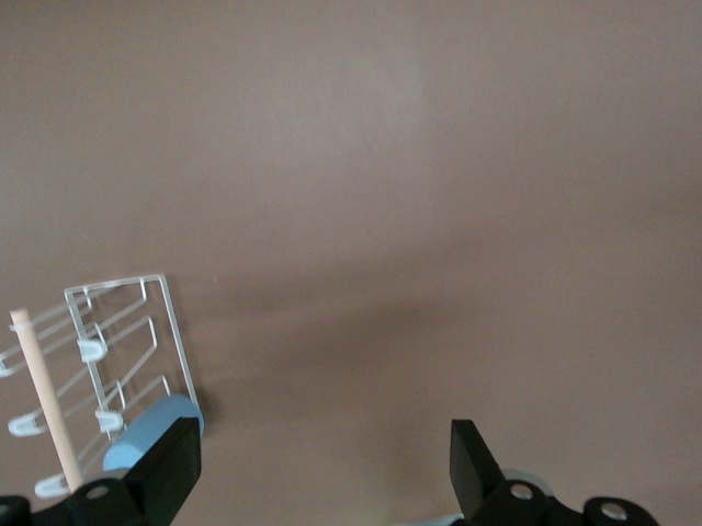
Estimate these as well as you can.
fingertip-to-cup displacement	Left: 228 millimeters, then down: 152 millimeters, then forward: 285 millimeters.
